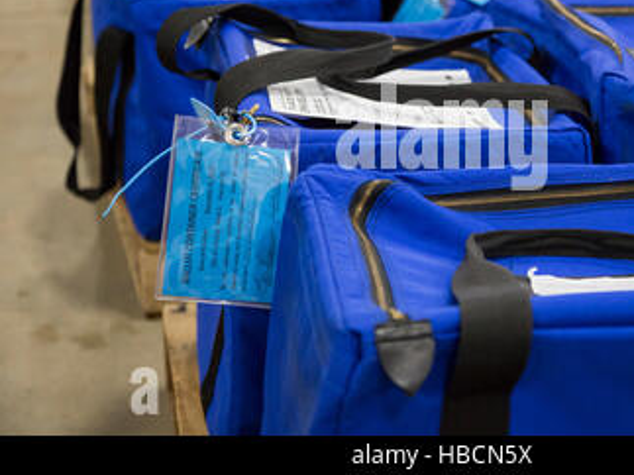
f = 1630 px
How far is the security seal tag seen at (224, 211) to the black nylon strap seen at (383, 63) in m? Return JSON.
Answer:
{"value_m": 0.30}
What depth does the camera see the black nylon strap seen at (383, 63) at in m? Return JSON.
Answer:
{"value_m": 1.66}
Looking at this photo, what's the depth of the white tag attached to bag seen at (377, 110) in m? Return JSON.
Answer:
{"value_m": 1.61}
Tell me which of the security seal tag seen at (224, 211) and the black carry handle seen at (260, 24) sits nearer to the lens. Return JSON.
Answer:
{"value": "security seal tag"}
From the white tag attached to bag seen at (377, 110), how far is the black carry handle seen at (260, 24) in m? Return JSON.
Answer:
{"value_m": 0.21}
